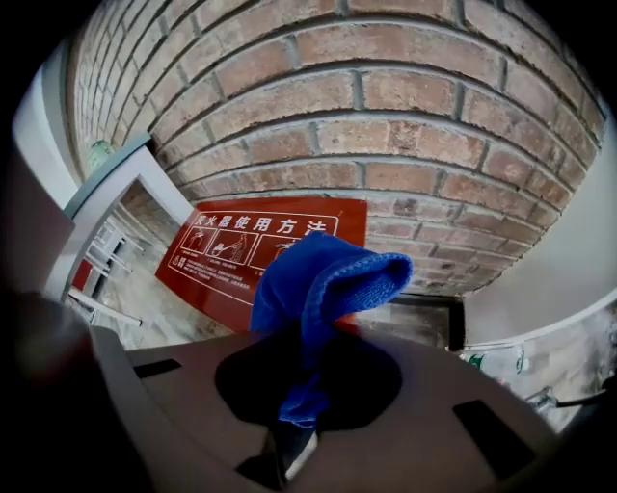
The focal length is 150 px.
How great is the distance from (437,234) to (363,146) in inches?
9.17

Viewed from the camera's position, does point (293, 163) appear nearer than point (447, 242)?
Yes

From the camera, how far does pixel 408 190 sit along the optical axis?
0.200m

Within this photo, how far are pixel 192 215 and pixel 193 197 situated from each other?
0.496 ft

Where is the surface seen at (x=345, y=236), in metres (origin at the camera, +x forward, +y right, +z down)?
(0.161, 0.039, -0.014)

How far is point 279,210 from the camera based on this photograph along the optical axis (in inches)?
8.00

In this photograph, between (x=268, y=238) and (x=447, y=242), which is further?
(x=447, y=242)

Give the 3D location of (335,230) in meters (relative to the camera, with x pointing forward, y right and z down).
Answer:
(0.168, 0.029, -0.021)

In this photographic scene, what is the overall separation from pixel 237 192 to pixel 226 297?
0.246m

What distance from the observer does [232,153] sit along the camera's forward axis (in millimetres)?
219

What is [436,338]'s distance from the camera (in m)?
0.462

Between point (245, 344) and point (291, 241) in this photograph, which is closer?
point (245, 344)

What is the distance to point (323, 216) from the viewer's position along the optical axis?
7.17 inches

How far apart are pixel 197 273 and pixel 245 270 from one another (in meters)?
0.088

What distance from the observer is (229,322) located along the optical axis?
0.446 ft

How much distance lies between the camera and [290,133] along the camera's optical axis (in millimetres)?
177

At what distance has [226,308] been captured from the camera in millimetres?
145

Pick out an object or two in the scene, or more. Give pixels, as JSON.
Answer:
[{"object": "blue cloth", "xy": [324, 289]}]
